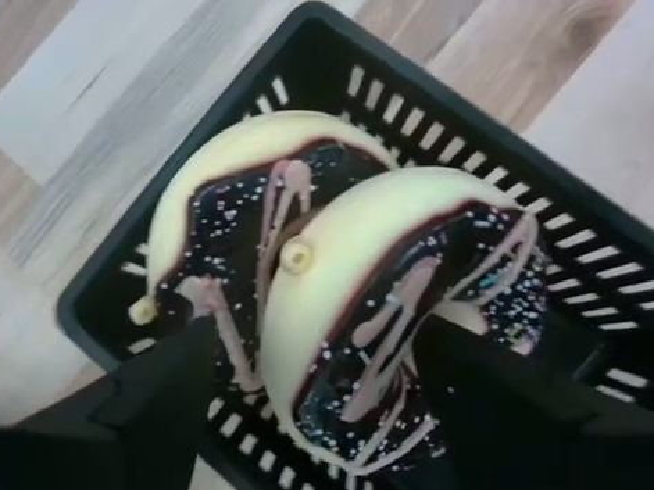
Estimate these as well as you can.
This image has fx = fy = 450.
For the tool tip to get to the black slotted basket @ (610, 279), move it 8.2 cm to the right, 0.7 cm up and 1.8 cm forward.
